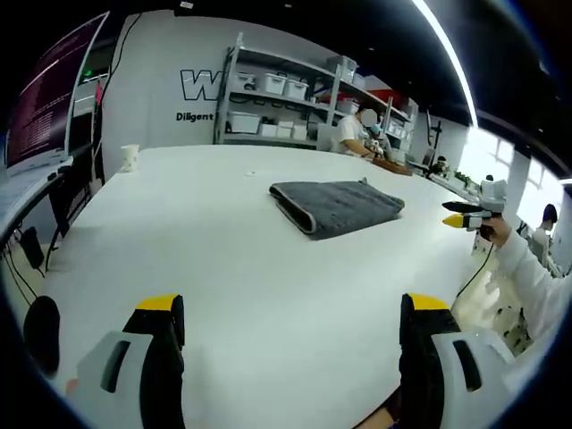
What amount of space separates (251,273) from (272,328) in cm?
7.8

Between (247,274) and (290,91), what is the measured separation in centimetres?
243.9

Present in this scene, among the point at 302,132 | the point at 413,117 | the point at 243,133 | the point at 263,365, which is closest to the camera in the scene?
the point at 263,365

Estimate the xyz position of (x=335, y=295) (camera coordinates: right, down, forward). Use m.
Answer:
(0.055, 0.097, 0.204)

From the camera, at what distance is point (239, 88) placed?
71.26 inches

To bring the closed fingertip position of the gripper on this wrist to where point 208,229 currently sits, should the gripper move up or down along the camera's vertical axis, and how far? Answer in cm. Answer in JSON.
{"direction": "up", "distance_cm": 2.6}

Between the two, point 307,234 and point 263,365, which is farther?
point 307,234

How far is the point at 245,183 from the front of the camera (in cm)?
48.8

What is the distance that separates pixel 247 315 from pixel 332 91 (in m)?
2.919

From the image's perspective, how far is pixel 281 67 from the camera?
221.4 cm

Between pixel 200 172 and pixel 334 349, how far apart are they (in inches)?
21.85

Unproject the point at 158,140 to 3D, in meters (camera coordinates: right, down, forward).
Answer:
(-1.783, -0.993, 1.991)

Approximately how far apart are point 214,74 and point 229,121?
2.658ft

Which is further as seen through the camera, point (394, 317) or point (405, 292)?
point (405, 292)

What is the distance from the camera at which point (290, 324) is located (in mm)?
162

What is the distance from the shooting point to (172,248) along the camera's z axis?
22.2 centimetres

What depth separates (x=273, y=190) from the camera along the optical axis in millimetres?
421

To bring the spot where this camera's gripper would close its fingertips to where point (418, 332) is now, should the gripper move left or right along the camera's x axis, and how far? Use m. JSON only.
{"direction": "right", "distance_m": 0.066}

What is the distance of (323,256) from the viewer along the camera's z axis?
0.880ft

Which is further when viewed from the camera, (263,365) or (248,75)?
(248,75)

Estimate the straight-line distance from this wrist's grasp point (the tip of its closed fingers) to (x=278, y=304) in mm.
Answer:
75

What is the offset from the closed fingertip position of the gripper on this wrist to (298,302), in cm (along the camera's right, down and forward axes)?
(1.3, 4.6, 6.5)

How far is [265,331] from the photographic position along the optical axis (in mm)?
152

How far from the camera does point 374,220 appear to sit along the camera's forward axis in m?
0.381

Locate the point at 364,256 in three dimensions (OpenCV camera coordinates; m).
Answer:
(0.121, 0.069, 0.284)

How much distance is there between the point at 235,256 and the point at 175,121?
8.703ft

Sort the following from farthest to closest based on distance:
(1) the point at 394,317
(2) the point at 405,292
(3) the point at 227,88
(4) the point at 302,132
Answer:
(4) the point at 302,132, (3) the point at 227,88, (2) the point at 405,292, (1) the point at 394,317
